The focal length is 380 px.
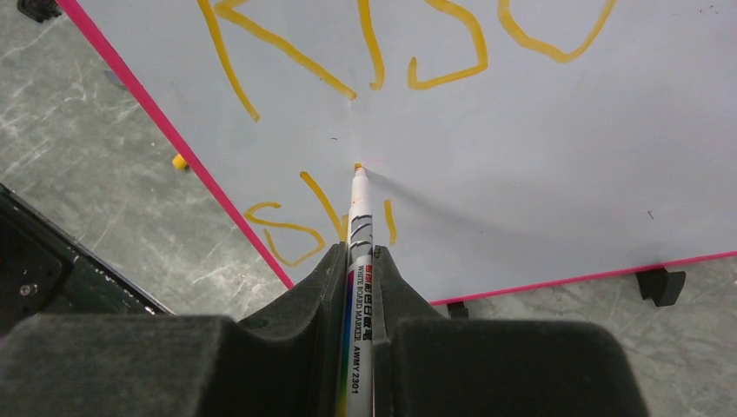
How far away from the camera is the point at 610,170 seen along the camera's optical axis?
192mm

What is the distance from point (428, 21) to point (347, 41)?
29 millimetres

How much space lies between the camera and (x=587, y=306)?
0.977ft

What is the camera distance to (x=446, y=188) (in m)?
0.19

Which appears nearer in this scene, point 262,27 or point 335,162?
point 262,27

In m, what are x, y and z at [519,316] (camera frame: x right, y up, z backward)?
(0.117, -0.089, -0.304)

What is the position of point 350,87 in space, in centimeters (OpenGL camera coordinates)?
(-1.0, 4.6, -14.6)

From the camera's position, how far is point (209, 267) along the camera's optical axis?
1.121 ft

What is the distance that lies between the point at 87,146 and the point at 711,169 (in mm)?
497

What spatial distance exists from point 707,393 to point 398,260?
0.859 ft

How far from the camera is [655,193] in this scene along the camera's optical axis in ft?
0.68

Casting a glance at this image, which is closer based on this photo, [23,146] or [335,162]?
[335,162]

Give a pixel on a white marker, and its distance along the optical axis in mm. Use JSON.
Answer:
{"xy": [360, 228], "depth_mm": 146}

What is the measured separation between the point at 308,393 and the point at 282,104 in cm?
11.4

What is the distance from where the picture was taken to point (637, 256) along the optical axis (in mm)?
260

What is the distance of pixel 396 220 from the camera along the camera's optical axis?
209 mm

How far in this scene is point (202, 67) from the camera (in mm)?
136
